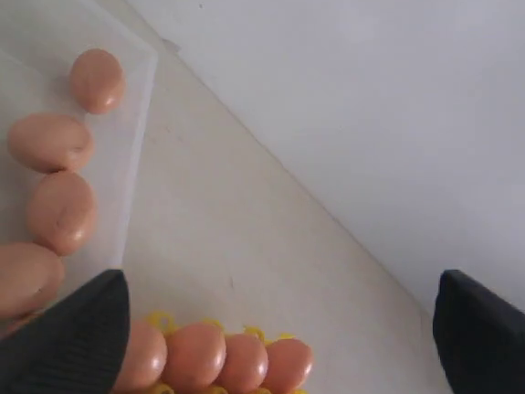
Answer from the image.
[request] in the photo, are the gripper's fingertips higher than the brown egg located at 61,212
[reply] no
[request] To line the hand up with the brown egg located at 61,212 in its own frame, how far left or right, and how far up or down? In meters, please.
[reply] 0.147m to the left and 0.051m down
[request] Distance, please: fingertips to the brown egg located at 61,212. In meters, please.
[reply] approx 0.231m
